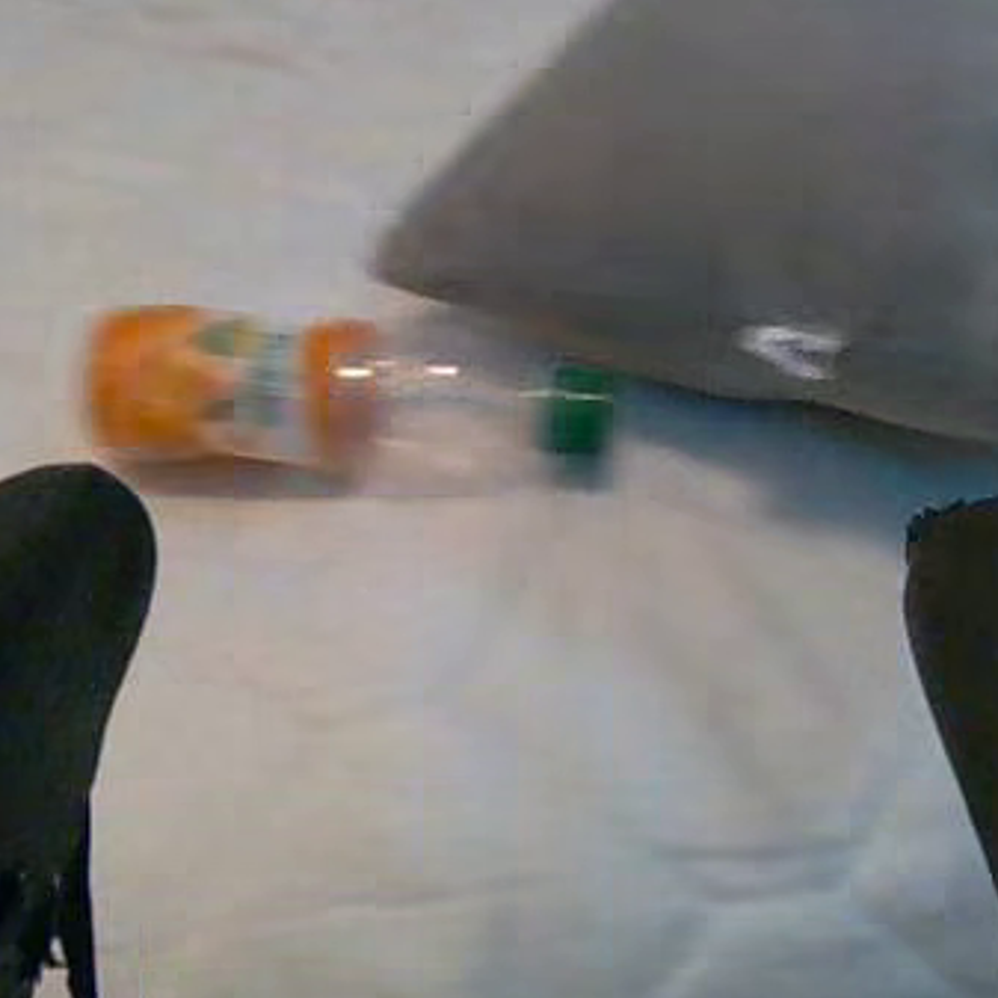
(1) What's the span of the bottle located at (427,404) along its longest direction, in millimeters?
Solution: close to 177 millimeters
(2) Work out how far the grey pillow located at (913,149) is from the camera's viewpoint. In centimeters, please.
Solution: Roughly 30.9 centimeters.
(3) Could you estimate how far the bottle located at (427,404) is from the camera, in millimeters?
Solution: Its depth is about 420 millimeters.
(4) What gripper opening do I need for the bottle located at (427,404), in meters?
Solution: Close to 0.054 meters.
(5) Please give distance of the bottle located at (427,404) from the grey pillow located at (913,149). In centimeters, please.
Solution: approx 17.8 centimeters
